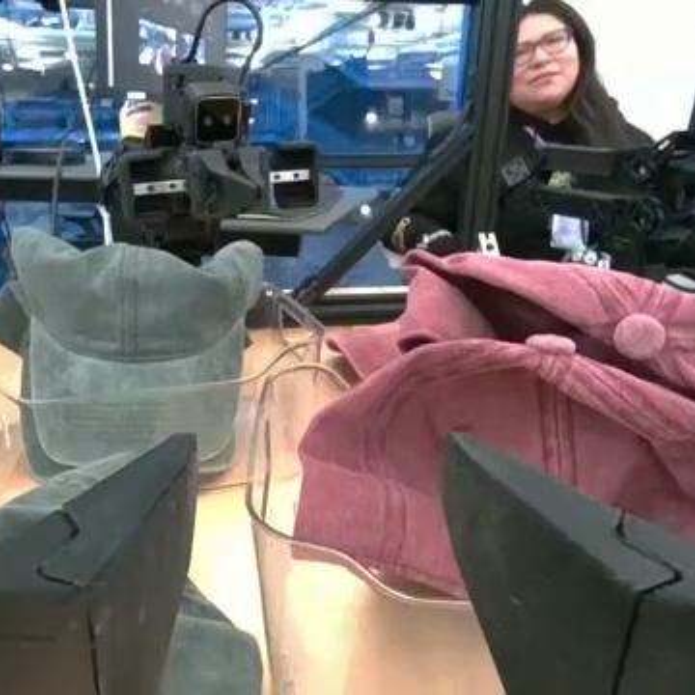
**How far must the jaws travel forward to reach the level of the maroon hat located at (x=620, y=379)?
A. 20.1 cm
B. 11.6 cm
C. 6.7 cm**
B

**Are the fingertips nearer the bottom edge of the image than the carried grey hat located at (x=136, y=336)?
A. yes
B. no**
A

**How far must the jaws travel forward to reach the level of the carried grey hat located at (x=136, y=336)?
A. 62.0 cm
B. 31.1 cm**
B

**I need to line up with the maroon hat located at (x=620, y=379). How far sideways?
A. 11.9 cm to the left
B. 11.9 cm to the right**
B

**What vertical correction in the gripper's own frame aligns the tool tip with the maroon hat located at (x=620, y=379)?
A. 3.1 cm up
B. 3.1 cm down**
B

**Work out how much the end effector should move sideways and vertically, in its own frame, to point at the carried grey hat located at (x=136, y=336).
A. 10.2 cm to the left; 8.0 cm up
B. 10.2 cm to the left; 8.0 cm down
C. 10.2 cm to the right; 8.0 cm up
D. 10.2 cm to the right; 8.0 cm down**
B

